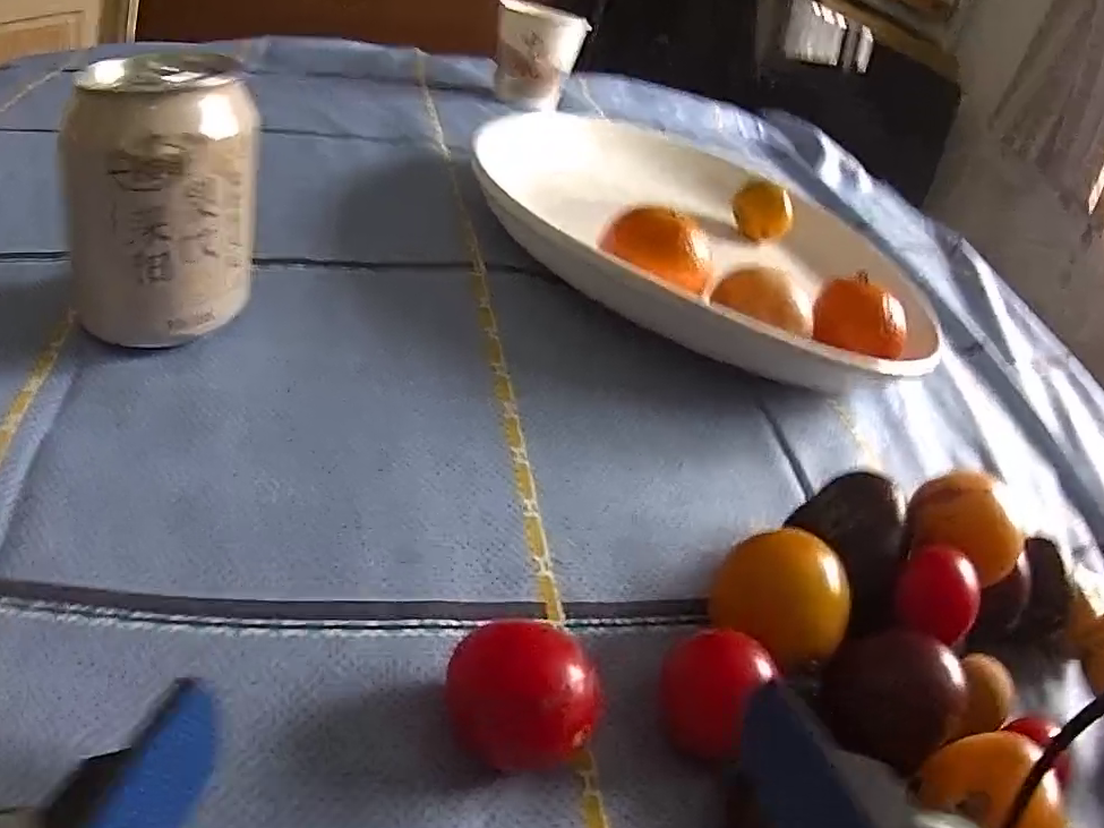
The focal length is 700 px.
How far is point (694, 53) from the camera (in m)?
1.121
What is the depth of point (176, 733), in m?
0.091
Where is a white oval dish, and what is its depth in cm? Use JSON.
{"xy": [566, 184], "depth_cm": 35.5}
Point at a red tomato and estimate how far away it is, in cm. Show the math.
Location: (523, 693)
Edges: (444, 696), (600, 696)
Apparent size = 600 − 444 = 156 px
Actual size ≈ 3.1 cm
Distance = focal length × actual size / apparent size = 700 × 3.1 / 156 = 13.9 cm
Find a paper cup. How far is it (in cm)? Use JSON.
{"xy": [538, 48], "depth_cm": 45.9}
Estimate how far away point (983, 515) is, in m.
0.164
